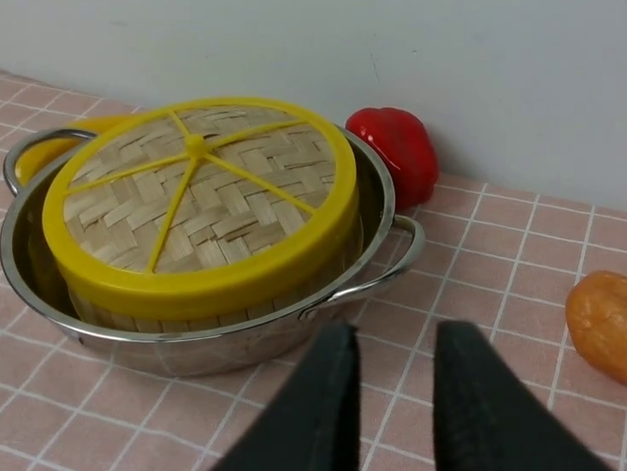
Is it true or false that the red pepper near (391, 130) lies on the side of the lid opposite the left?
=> True.
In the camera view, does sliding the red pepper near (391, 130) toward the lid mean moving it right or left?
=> Left.
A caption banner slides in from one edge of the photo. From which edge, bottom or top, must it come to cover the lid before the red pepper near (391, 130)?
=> Bottom.
